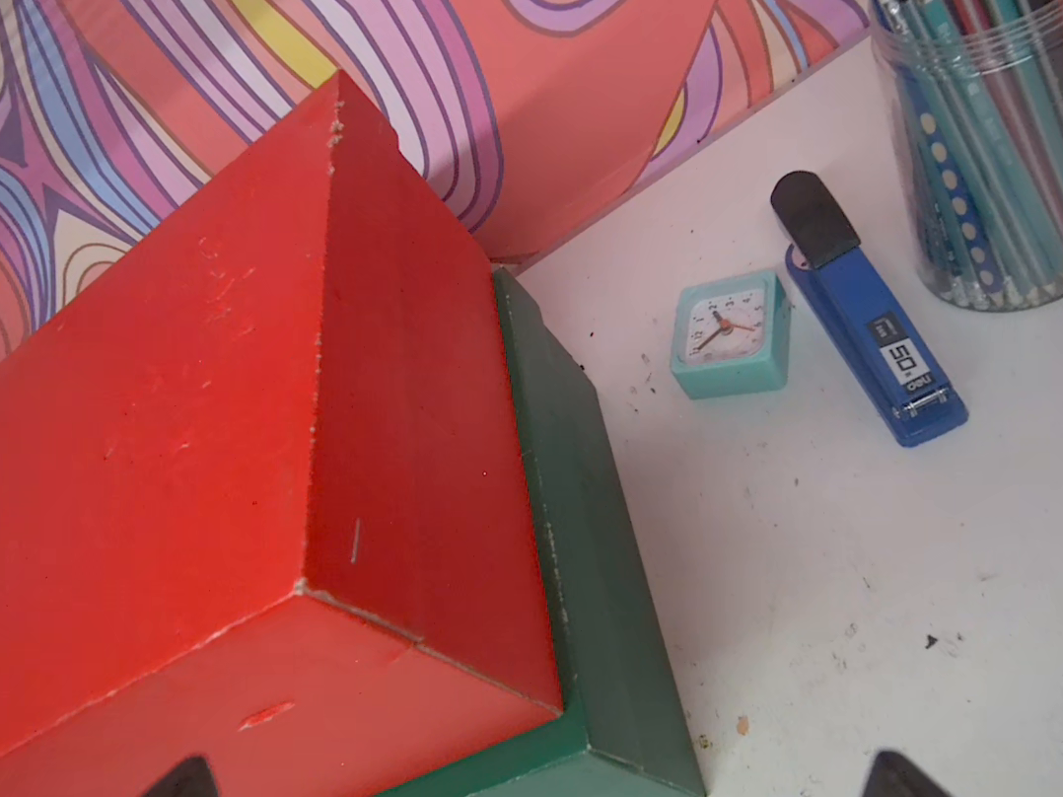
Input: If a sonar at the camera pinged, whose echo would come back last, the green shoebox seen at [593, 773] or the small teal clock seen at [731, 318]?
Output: The small teal clock.
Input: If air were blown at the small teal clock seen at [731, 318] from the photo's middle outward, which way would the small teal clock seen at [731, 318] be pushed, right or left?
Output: Right.
